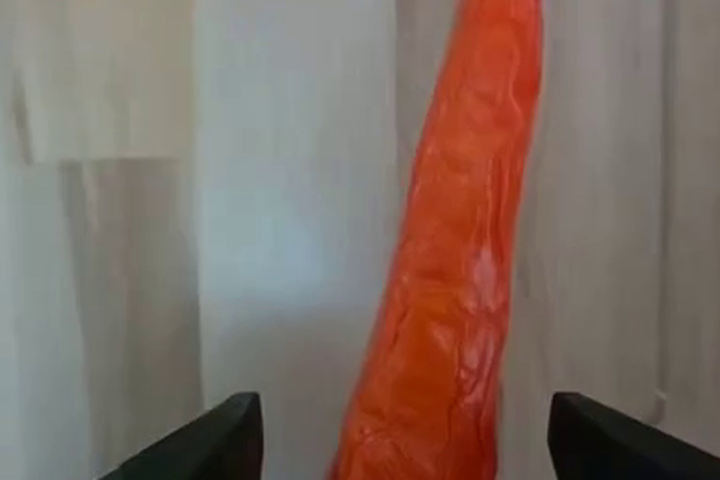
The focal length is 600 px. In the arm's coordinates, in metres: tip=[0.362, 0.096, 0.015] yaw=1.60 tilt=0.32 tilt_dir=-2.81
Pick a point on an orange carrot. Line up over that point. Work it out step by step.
Orange carrot: pixel (442, 332)
Where the gripper would land: (406, 424)
Offset right in the picture: about 0.007 m
Offset up in the picture: about 0.018 m
Picture right, in the arm's axes = (cos(yaw), sin(yaw)) = (cos(1.60), sin(1.60)) = (-0.029, 1.000)
Picture up, in the arm's axes = (-sin(yaw), cos(yaw)) = (-1.000, -0.029)
Move = offset right * picture right + offset up * picture up = 0.007 * (-0.029, 1.000) + 0.018 * (-1.000, -0.029) = (-0.018, 0.006) m
Goal = tip + move = (0.362, 0.096) + (-0.018, 0.006) = (0.344, 0.102) m
Length of the move = sqrt((-0.018)^2 + 0.006^2) = 0.019 m
Already lined up (within 0.02 m)? 0.019 < 0.02, so yes
